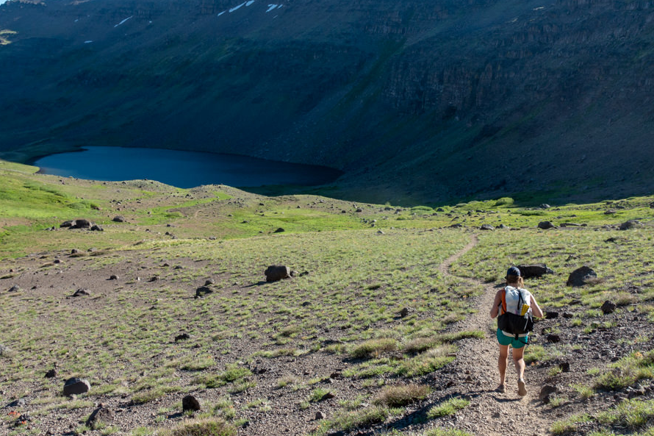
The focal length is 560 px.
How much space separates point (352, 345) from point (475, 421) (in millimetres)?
7320

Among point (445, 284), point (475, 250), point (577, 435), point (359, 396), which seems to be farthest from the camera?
point (475, 250)

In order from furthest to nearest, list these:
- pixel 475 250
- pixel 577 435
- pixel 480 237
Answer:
pixel 480 237
pixel 475 250
pixel 577 435

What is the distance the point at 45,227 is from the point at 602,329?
2232 inches

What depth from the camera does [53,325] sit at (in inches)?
979

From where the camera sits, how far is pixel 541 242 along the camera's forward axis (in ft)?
106

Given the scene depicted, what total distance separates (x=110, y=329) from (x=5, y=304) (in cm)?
988

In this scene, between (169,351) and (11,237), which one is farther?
(11,237)

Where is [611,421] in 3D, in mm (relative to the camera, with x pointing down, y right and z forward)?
(3208, 4488, 9317)

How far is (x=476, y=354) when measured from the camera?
13.9m

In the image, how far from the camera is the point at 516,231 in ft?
139

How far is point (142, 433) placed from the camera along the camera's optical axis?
12.3 metres

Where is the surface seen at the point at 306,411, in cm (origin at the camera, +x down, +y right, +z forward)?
(416, -46, 1244)

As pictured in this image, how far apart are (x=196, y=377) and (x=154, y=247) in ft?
103

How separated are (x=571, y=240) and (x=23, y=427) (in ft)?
91.3

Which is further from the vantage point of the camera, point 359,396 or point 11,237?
point 11,237

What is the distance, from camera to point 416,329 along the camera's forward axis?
57.6 ft

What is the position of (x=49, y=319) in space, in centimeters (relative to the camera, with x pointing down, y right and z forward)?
(469, -1292, 2597)

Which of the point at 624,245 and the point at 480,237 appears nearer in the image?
the point at 624,245

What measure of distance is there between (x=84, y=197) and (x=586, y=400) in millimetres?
76323

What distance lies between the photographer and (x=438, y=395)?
11.5 meters

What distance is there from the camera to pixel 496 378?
40.0 ft

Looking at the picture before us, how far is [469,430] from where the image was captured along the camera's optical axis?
9328mm
